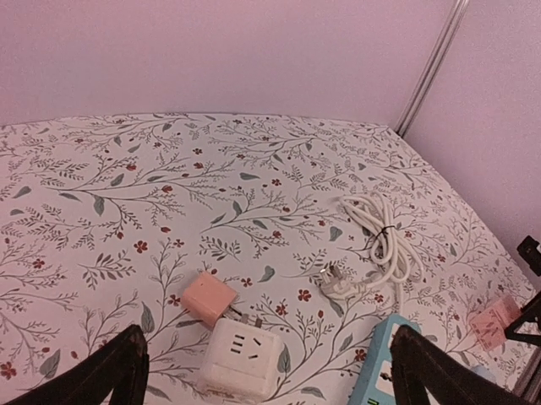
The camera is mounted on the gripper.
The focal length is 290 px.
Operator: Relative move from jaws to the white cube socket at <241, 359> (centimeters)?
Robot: Left: 2.1 cm, then down: 10.7 cm, then forward: 6.5 cm
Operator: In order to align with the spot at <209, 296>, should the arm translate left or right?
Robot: Left
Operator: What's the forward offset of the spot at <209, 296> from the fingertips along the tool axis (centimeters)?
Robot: Roughly 13.6 cm
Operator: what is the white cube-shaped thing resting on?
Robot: it's on the table surface with the leaf and flower pattern.
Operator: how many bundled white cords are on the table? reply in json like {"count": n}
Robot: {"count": 1}
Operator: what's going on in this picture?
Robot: a gripper's dark fingers reach over a table with a floral-patterned cover, where a bundled white cord, a white cube-shaped thing, a pinkish block and a teal and white object are lying.
